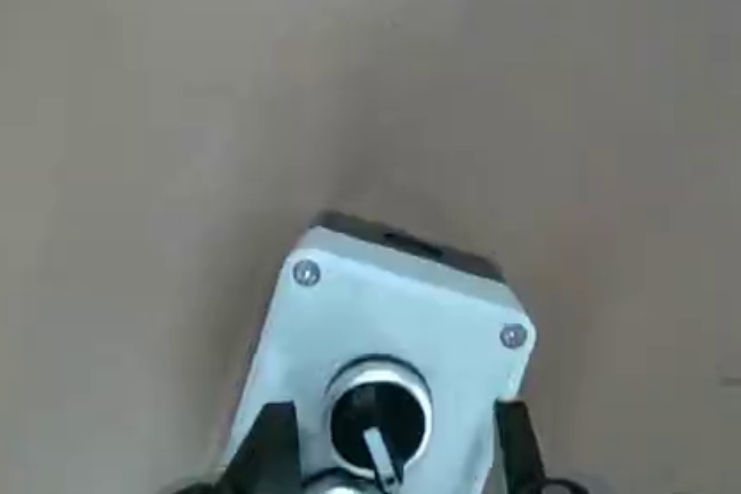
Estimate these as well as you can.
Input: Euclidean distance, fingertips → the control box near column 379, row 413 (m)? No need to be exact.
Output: ~0.02 m
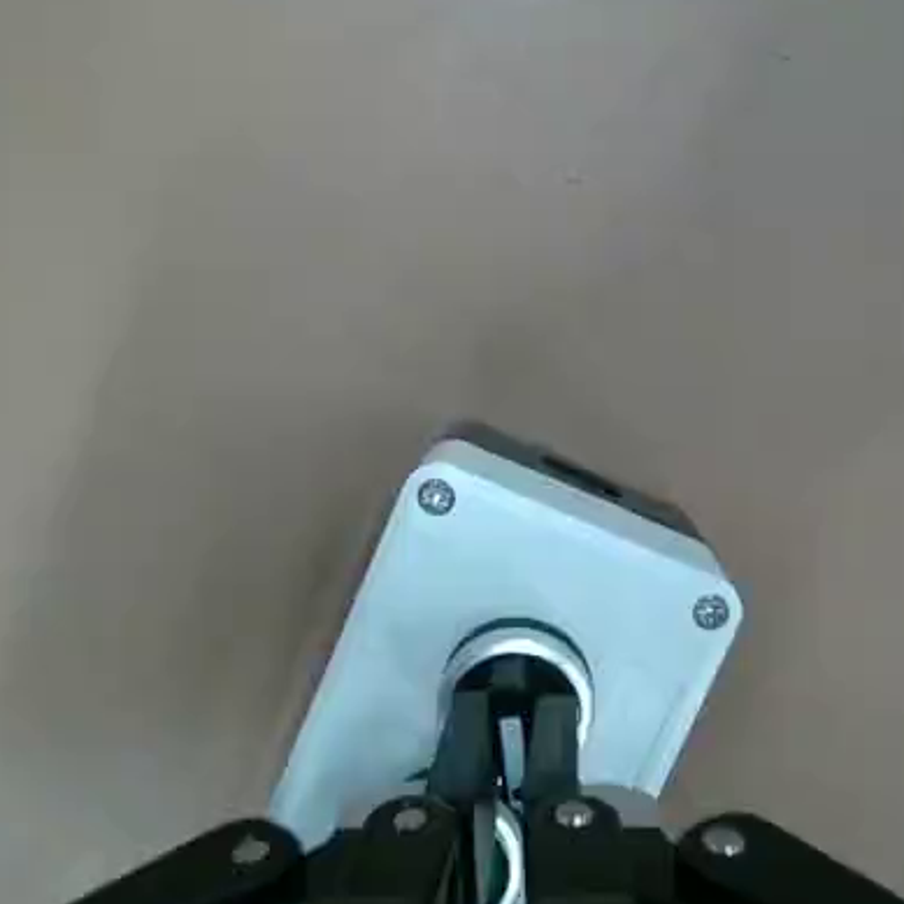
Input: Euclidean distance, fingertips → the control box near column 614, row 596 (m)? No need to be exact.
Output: ~0.03 m
